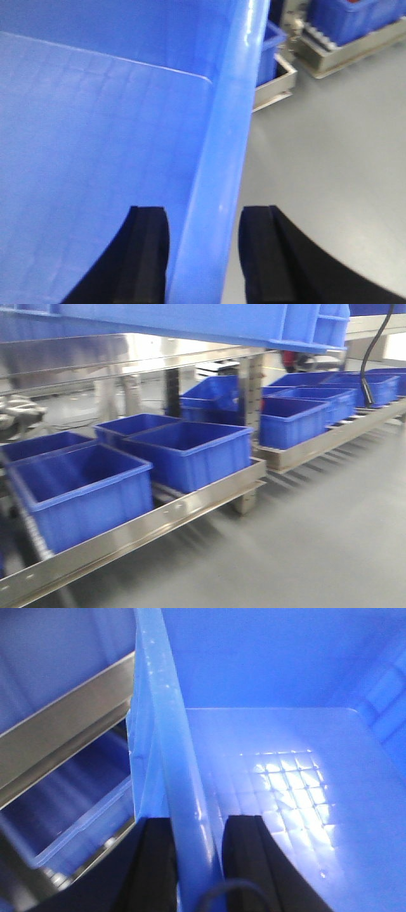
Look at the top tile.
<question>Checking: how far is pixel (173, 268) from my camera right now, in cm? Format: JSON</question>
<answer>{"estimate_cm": 14}</answer>
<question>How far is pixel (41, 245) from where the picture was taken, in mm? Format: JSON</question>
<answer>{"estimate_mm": 256}</answer>
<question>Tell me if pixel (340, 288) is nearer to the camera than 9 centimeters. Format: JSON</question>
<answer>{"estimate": true}</answer>
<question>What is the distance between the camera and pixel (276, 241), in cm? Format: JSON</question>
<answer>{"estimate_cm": 9}</answer>
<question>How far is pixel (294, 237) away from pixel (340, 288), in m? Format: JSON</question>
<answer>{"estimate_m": 0.02}</answer>
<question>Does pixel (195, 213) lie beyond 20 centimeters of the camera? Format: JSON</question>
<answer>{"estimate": false}</answer>
